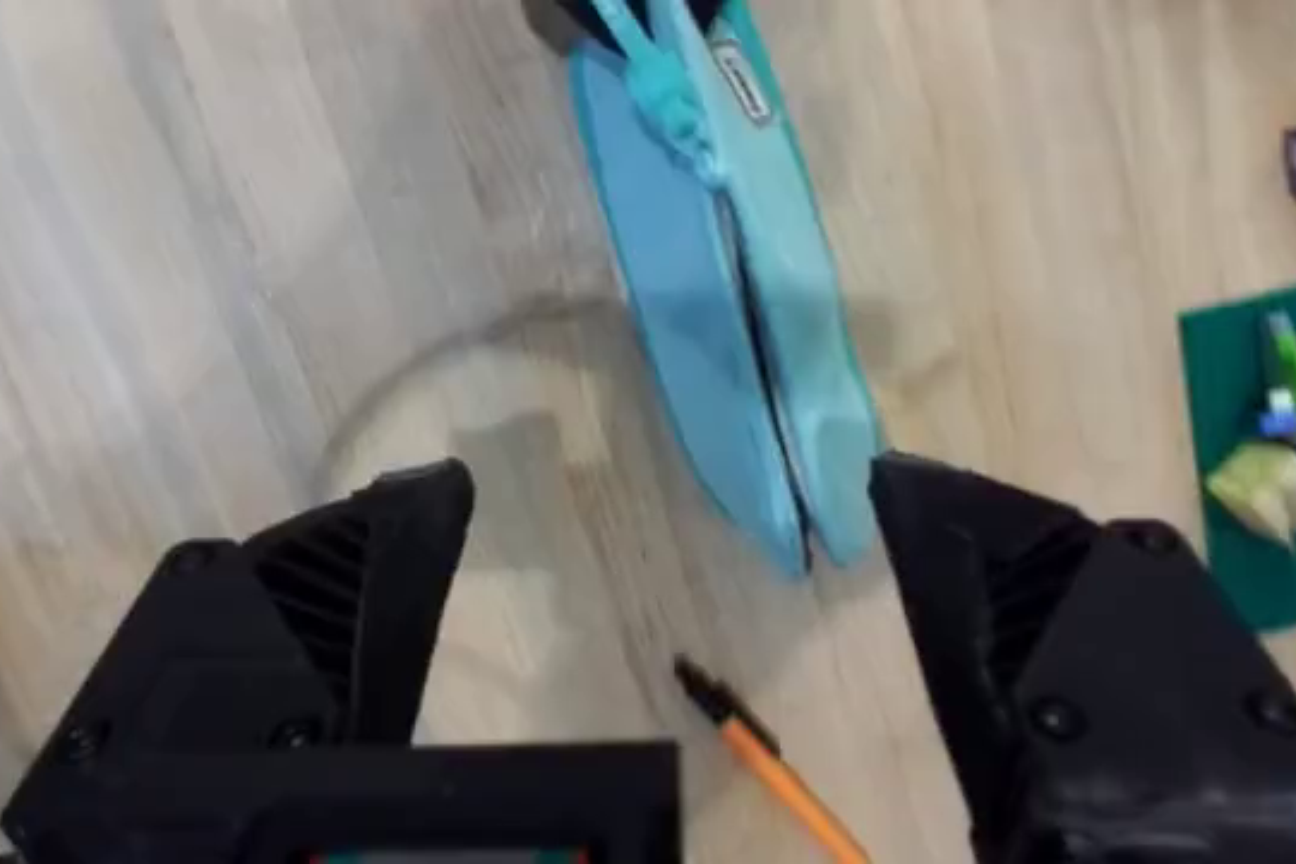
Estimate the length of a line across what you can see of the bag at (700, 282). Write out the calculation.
Real size ≈ 7.7 cm
Edges: (630, 303), (826, 245)
Size in pixels = sqrt((826 - 630)^2 + (303 - 245)^2) = 204 px
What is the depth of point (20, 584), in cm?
37.1
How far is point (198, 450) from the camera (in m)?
0.369
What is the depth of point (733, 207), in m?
0.276
